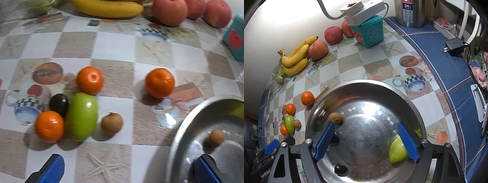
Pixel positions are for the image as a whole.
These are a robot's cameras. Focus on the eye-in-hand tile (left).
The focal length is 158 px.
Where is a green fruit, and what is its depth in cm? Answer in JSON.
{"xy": [83, 116], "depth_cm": 16.4}
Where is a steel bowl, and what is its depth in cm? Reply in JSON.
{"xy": [177, 146], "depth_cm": 16.1}
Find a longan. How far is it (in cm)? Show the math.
Pixel: (111, 123)
Edge pixels: (102, 130), (121, 116)
Size in pixels = sqrt((121 - 102)^2 + (130 - 116)^2) = 24 px
Real size: about 2.7 cm
Distance from the camera = focal length * real size / size in pixels = 158 * 2.7 / 24 = 17.8 cm
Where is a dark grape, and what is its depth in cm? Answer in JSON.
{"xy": [58, 104], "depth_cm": 17.9}
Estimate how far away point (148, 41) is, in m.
0.257
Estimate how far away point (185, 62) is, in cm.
25.0
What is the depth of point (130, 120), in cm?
20.2
